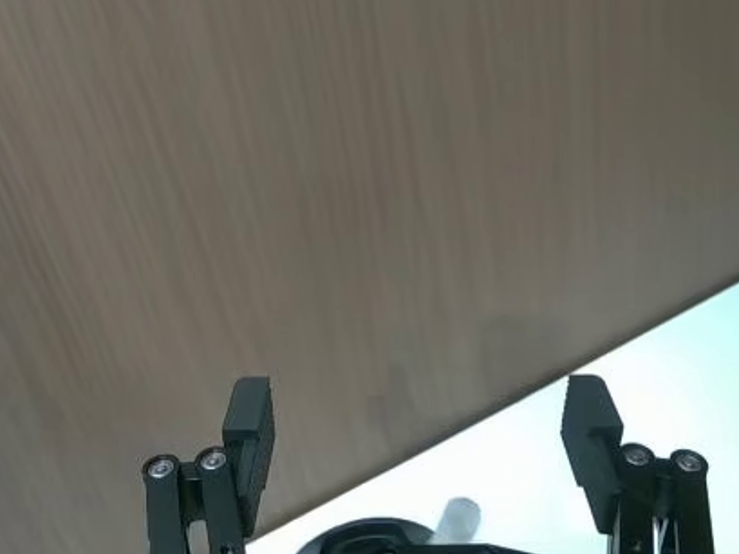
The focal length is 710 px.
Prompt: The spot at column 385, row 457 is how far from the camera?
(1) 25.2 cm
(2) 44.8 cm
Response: 2

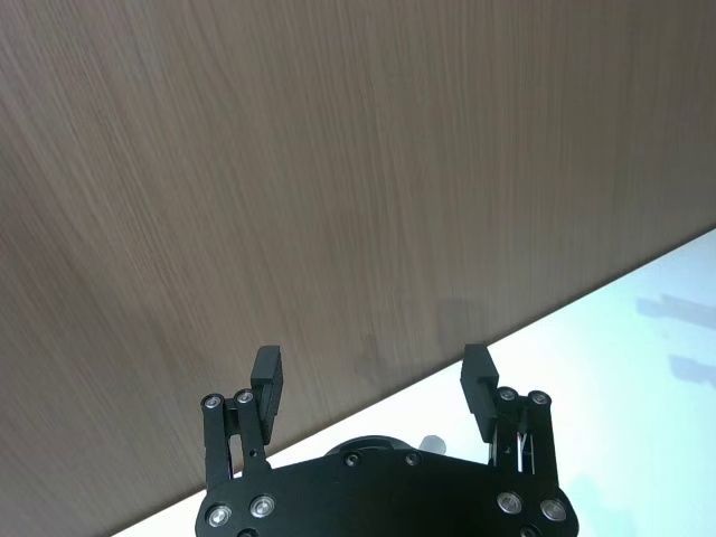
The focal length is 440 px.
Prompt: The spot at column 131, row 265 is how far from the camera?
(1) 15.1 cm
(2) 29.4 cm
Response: 2

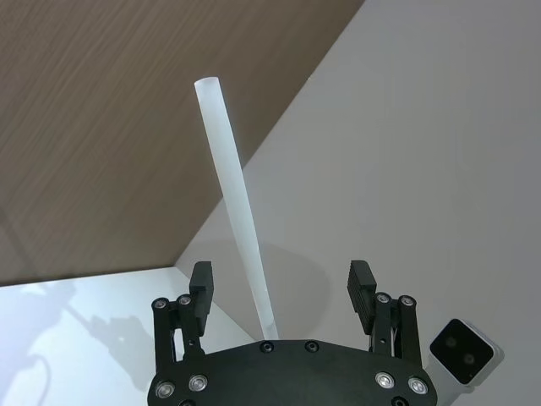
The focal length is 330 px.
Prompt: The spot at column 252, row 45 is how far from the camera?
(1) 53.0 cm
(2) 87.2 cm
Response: 1

